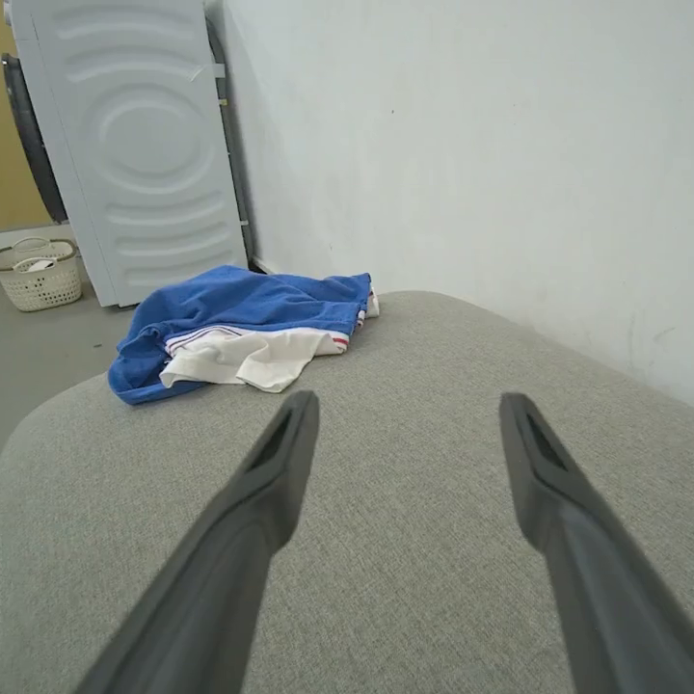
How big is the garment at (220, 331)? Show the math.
Physical size: about 22.4 cm
Edge pixels: (123, 340), (363, 318)
Size in pixels = sqrt((363 - 123)^2 + (340 - 318)^2) = 241 px
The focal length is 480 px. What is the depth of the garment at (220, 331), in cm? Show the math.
Depth = focal length * physical size / size in pixels = 480 * 22.4 / 241 = 44.6 cm
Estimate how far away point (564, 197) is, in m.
0.583
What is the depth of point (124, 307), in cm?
157.6
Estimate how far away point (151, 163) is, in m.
1.371
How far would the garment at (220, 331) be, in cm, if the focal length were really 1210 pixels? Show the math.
Depth = focal length * physical size / size in pixels = 1210 * 22.4 / 241 = 112.5 cm
